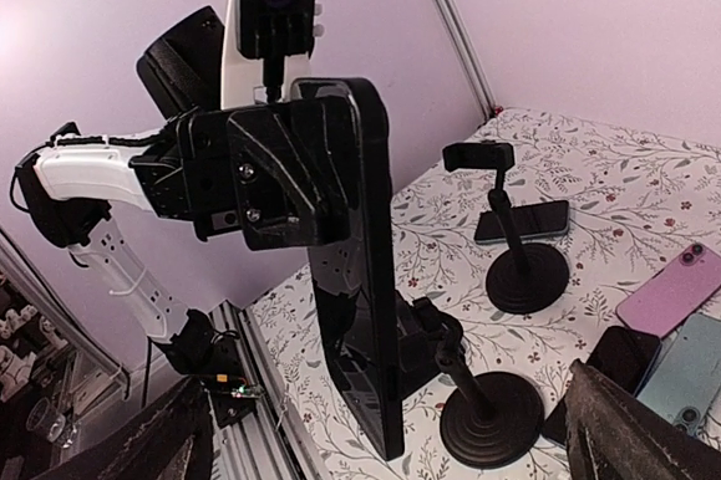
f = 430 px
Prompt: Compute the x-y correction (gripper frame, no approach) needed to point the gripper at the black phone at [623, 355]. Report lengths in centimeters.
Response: In the end effector's frame, pointing the fingers straight at the black phone at [623, 355] calls for a shift of 24.5 centimeters right and 22.5 centimeters down.

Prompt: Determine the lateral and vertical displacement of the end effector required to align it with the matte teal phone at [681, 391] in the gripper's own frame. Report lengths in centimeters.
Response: The gripper should go 28.0 centimeters right and 21.5 centimeters down.

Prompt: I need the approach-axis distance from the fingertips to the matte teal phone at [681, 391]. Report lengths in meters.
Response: That'd be 0.122 meters.

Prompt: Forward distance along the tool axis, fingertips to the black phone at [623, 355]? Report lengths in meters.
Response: Something like 0.190 meters.

